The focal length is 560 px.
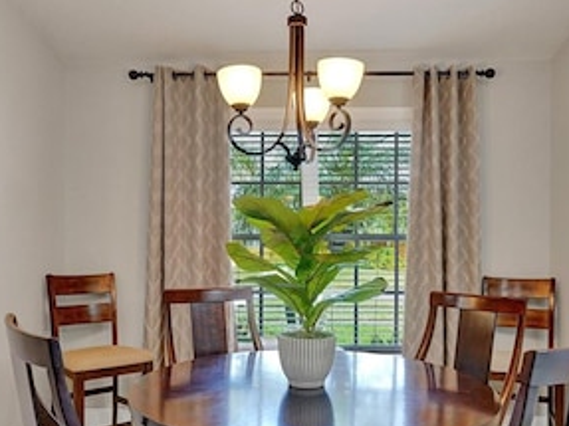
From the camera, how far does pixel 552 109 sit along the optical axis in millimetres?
3675

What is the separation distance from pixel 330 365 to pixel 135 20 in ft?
8.39

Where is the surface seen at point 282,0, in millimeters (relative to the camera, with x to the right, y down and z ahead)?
(-9, -1182, 3222)

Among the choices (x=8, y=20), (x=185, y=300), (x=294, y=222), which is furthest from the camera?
(x=8, y=20)

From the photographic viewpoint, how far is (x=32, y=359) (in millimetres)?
1233

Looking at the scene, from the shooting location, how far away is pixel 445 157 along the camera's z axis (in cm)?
361

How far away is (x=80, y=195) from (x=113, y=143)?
16.5 inches

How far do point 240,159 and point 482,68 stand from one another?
1704 mm

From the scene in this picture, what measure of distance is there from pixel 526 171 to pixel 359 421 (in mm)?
2754

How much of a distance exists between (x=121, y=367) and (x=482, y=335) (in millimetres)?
1954

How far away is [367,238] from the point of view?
12.7 feet

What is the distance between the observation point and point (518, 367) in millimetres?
2187

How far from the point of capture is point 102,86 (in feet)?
12.7

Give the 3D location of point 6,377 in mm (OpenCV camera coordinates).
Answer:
(-1516, 905, 3052)

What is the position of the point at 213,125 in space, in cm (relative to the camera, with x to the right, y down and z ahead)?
(-47, -57, 374)

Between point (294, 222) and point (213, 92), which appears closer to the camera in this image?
point (294, 222)

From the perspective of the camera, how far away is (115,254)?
12.5 feet

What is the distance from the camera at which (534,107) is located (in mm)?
3698

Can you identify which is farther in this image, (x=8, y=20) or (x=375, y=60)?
(x=375, y=60)

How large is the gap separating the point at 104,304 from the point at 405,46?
254 cm

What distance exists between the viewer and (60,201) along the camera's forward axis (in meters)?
3.80

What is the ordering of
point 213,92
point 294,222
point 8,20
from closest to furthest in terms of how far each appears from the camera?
point 294,222 → point 8,20 → point 213,92
